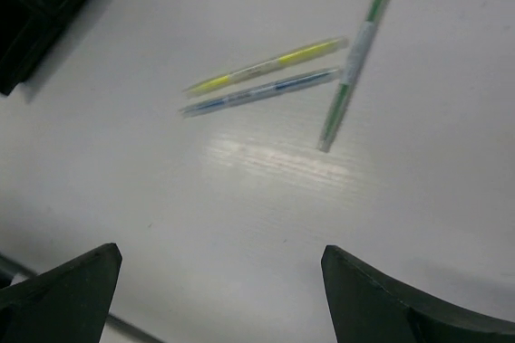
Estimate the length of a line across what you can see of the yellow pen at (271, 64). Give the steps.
Real span ≈ 15.2 cm
Opposite edges: (185, 92), (346, 40)
Apparent span = sqrt((346 - 185)^2 + (92 - 40)^2) = 169 px
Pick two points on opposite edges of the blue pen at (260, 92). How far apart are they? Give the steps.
Real span ≈ 15.1 cm
Opposite edges: (182, 113), (340, 71)
Apparent span = sqrt((340 - 182)^2 + (113 - 71)^2) = 163 px
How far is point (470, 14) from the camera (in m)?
0.238
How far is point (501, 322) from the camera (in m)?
0.072
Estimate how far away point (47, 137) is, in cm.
44.5
